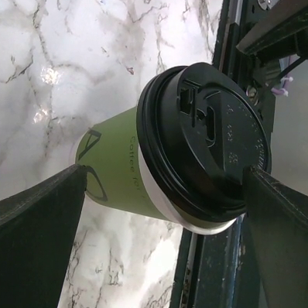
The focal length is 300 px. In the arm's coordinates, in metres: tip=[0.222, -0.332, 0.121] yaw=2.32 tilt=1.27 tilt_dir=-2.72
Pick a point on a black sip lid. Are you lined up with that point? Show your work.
Black sip lid: pixel (205, 148)
Where the gripper would land if lowered vertically: (163, 172)
Gap right in the image ≈ 0.007 m
Gap up in the image ≈ 0.010 m
Image right, in the arm's axes = (cos(yaw), sin(yaw)) = (cos(2.32), sin(2.32)) = (-0.681, 0.732)
Image up, in the arm's axes = (-sin(yaw), cos(yaw)) = (-0.732, -0.681)
Move = gap right * image right + gap up * image up = 0.007 * (-0.681, 0.732) + 0.010 * (-0.732, -0.681) = (-0.012, -0.002) m
New position = tip + move = (0.222, -0.332) + (-0.012, -0.002) = (0.210, -0.334) m
Distance to move = sqrt((-0.012)^2 + (-0.002)^2) = 0.012 m
Lined up (within 0.02 m)? 0.012 < 0.02, so yes
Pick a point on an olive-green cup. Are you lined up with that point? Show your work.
Olive-green cup: pixel (121, 171)
Where the gripper would land if lowered vertically: (163, 172)
Gap right in the image ≈ -0.003 m
Gap up in the image ≈ 0.004 m
Image right, in the arm's axes = (cos(yaw), sin(yaw)) = (cos(2.32), sin(2.32)) = (-0.681, 0.732)
Image up, in the arm's axes = (-sin(yaw), cos(yaw)) = (-0.732, -0.681)
Move = gap right * image right + gap up * image up = -0.003 * (-0.681, 0.732) + 0.004 * (-0.732, -0.681) = (-0.001, -0.005) m
New position = tip + move = (0.222, -0.332) + (-0.001, -0.005) = (0.221, -0.337) m
Distance to move = sqrt((-0.001)^2 + (-0.005)^2) = 0.005 m
Lined up (within 0.02 m)? 0.005 < 0.02, so yes
